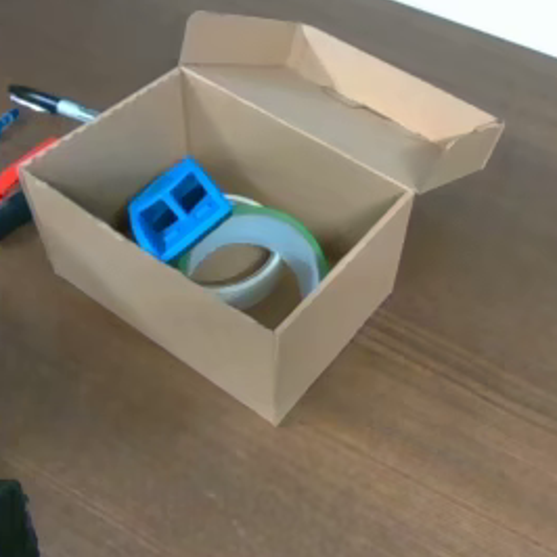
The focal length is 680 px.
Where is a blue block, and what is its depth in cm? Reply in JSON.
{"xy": [176, 208], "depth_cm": 40.0}
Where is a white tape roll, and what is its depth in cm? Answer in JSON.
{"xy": [260, 227], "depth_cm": 42.2}
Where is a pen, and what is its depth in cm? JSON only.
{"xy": [42, 101], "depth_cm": 56.4}
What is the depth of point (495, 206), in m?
0.559
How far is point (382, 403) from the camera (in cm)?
43.4
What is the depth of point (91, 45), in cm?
63.9
